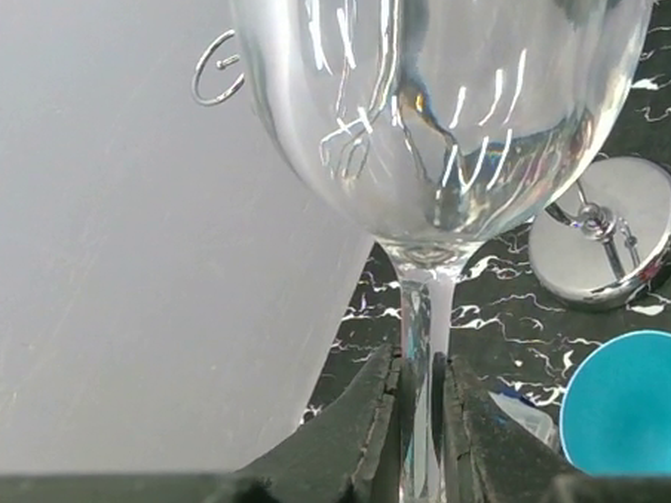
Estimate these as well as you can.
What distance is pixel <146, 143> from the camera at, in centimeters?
approx. 62.7 cm
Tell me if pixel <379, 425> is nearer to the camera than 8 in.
yes
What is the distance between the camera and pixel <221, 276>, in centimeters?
approx. 67.5 cm
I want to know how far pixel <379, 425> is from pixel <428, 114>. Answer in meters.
approx. 0.046 m
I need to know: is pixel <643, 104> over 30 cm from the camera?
yes
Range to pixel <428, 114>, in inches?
approx. 3.6 in
